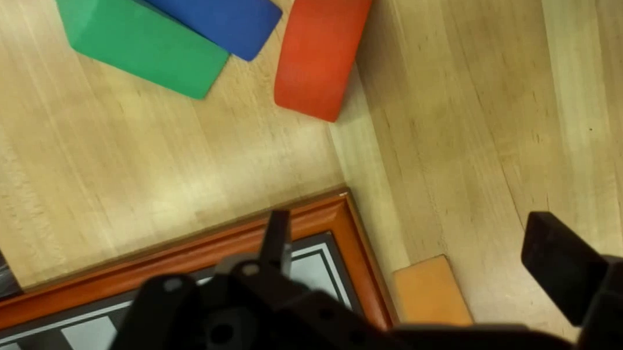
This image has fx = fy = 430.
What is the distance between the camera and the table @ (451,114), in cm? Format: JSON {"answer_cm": 25.3}
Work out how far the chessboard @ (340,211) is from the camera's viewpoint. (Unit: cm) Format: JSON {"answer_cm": 26.4}
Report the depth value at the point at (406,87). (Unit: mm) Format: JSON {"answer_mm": 253}
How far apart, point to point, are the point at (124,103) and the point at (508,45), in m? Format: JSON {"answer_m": 0.237}
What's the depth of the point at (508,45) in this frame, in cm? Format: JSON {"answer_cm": 23.7}
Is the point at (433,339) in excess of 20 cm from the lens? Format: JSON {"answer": false}
